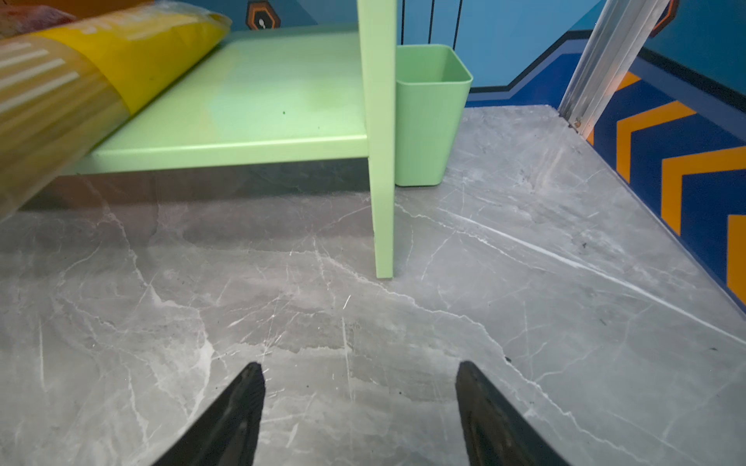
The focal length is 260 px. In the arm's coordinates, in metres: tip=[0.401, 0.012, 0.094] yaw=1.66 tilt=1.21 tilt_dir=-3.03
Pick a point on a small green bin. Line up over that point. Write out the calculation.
Small green bin: at (427, 113)
Spot straight below the gripper: (369, 417)
Error right in the picture ≈ 0.056 m
Error up in the picture ≈ 0.183 m
Picture right, in the arm's axes = (cos(yaw), sin(yaw)) = (cos(1.66), sin(1.66)) = (-0.089, 0.996)
Picture up, in the arm's axes = (-sin(yaw), cos(yaw)) = (-0.996, -0.089)
Move = error right × picture right + error up × picture up = 0.056 × (-0.089, 0.996) + 0.183 × (-0.996, -0.089) = (-0.187, 0.039) m
Target = tip + move = (0.401, 0.012) + (-0.187, 0.039) = (0.214, 0.051) m
Length of the move = √((-0.187)² + 0.039²) = 0.191 m
Lined up already (within 0.02 m)? 0.191 ≥ 0.02, so no
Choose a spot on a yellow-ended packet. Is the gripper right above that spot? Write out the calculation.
Yellow-ended packet: at (81, 73)
Spot straight below the gripper: (369, 417)
Error right in the picture ≈ -0.127 m
Error up in the picture ≈ 0.107 m
Picture right, in the arm's axes = (cos(yaw), sin(yaw)) = (cos(1.66), sin(1.66)) = (-0.089, 0.996)
Picture up, in the arm's axes = (-sin(yaw), cos(yaw)) = (-0.996, -0.089)
Move = error right × picture right + error up × picture up = -0.127 × (-0.089, 0.996) + 0.107 × (-0.996, -0.089) = (-0.095, -0.136) m
Target = tip + move = (0.401, 0.012) + (-0.095, -0.136) = (0.306, -0.124) m
Length of the move = √((-0.095)² + (-0.136)²) = 0.166 m
Lined up (within 0.02 m)? 0.166 ≥ 0.02, so no
